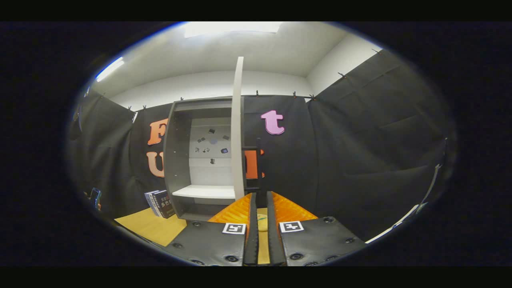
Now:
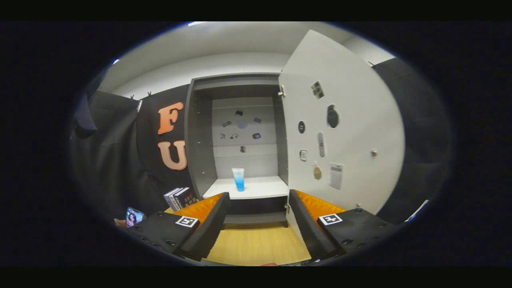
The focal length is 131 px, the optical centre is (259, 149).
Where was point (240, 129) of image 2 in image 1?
[211, 145]
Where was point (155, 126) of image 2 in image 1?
[146, 137]
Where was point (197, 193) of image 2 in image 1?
[168, 190]
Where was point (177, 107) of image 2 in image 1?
[165, 122]
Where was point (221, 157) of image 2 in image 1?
[194, 166]
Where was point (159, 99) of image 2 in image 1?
[152, 113]
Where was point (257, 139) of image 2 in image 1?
[224, 153]
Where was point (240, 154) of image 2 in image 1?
[210, 165]
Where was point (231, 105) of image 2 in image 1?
[206, 124]
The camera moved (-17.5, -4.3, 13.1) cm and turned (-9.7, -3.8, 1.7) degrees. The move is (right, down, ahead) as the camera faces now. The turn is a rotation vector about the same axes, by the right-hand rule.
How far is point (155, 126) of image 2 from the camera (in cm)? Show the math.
Same point in image 1: (146, 137)
Lens distortion: too large to triangulate
Estimated depth: about 90.9 cm
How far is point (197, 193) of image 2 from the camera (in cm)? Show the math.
Same point in image 1: (168, 190)
Lens distortion: too large to triangulate
Estimated depth: about 46.8 cm
